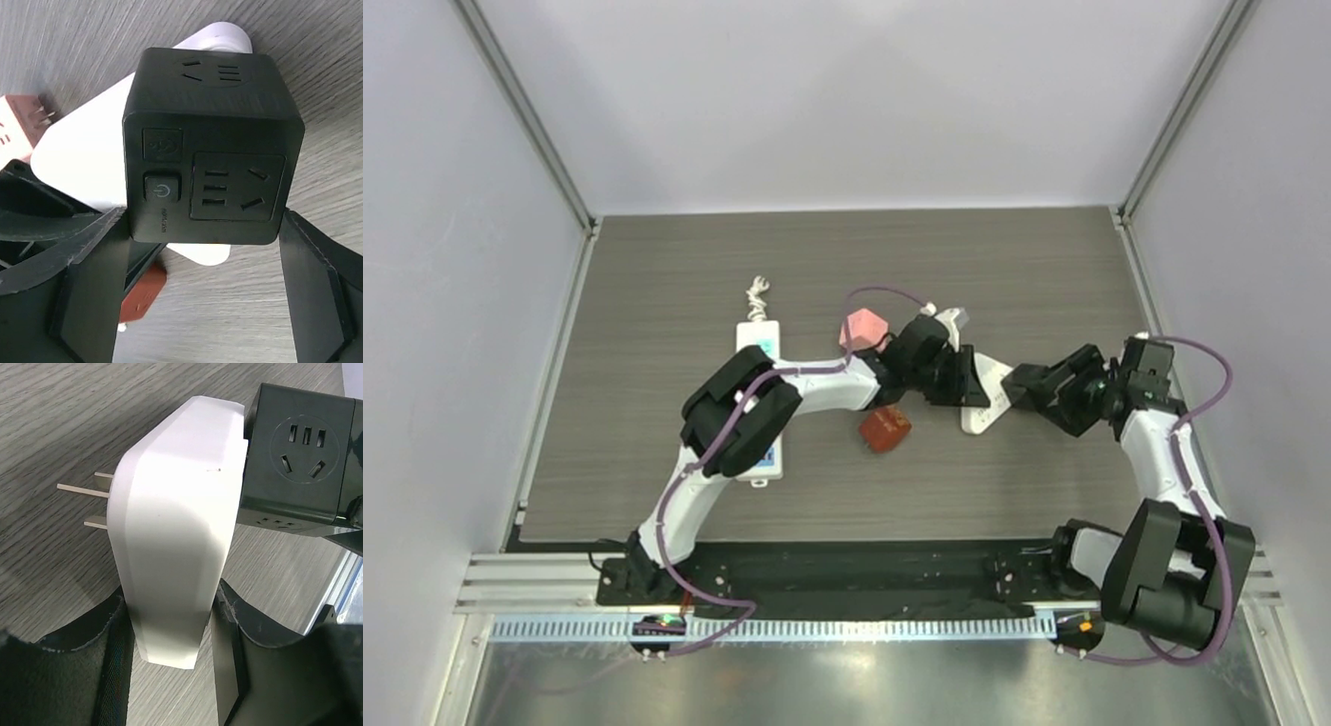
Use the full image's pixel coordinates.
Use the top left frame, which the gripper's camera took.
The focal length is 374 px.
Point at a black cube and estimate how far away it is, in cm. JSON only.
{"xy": [212, 158], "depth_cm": 12.2}
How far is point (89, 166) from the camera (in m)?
0.20
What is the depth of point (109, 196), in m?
0.21
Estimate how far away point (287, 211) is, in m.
0.14
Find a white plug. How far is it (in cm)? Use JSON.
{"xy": [84, 144], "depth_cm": 19.2}
